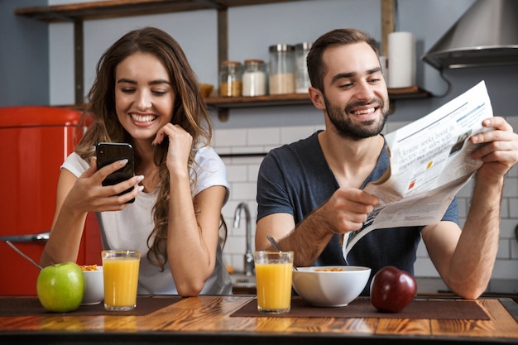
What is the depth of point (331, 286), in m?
1.715
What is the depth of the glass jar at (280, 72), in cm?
397.3
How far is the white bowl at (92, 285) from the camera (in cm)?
181.8
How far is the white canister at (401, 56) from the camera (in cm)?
380.1
